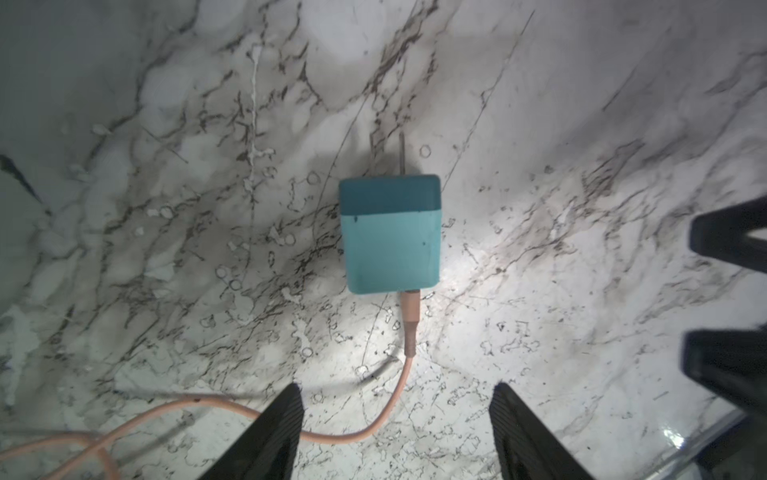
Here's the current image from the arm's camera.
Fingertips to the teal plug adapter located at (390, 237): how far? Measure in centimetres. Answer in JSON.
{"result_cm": 5.3}

